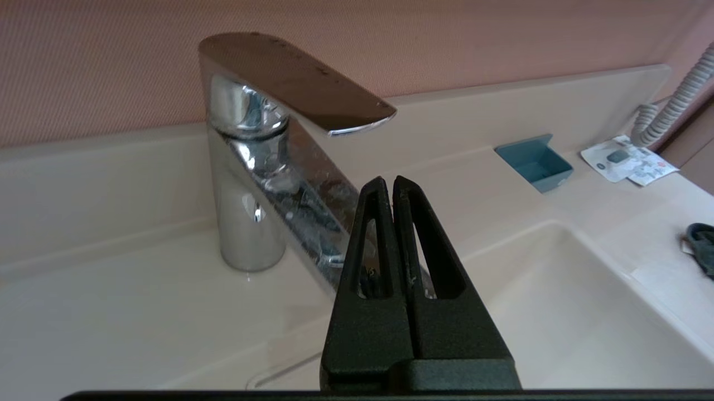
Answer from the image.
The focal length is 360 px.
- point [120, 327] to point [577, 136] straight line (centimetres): 60.0
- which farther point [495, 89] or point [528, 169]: point [528, 169]
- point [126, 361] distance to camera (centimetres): 22.5
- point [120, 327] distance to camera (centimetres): 23.9
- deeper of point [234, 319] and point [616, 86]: point [616, 86]
